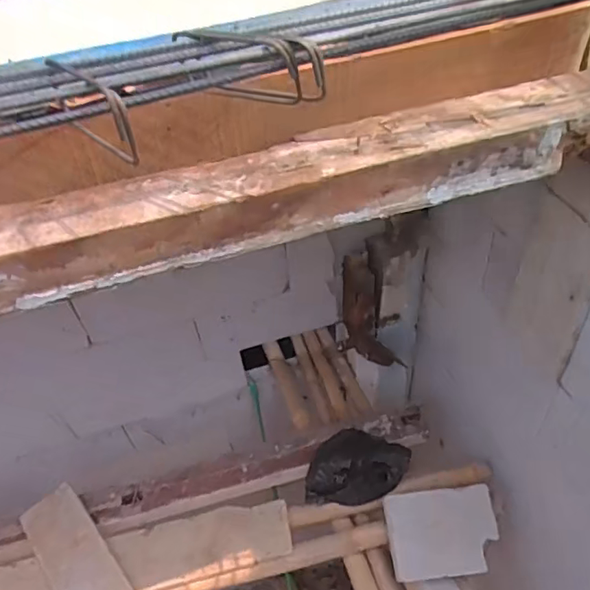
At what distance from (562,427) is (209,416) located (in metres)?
1.137

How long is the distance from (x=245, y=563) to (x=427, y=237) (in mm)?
973

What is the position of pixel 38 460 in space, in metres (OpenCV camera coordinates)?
(-0.836, 0.540, 1.734)

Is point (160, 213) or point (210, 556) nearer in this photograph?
point (160, 213)

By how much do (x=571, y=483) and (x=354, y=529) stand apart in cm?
57.4

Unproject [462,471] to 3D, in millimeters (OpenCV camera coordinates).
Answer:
(470, 497, 1495)

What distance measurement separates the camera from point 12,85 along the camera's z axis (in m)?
0.489

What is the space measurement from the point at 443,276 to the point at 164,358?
899 mm

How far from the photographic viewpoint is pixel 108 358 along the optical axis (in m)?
1.619

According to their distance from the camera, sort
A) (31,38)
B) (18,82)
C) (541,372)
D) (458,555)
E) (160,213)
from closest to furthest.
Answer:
(18,82), (160,213), (31,38), (541,372), (458,555)

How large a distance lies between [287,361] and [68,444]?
764 mm

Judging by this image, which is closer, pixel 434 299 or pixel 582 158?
pixel 582 158

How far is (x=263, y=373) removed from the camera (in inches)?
73.41

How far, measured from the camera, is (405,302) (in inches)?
63.22

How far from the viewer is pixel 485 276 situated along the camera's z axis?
1.218m

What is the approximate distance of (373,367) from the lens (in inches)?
72.62

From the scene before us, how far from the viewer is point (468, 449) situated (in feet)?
5.286

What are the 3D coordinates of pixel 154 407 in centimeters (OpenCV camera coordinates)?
(-47.3, 37.6, 178.2)

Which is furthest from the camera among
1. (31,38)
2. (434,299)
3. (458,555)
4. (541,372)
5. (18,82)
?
(434,299)

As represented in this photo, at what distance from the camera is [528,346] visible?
3.753ft

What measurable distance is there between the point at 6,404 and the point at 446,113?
1.511 metres

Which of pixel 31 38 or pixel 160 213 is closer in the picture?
pixel 160 213

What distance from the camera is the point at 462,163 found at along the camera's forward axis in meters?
0.670
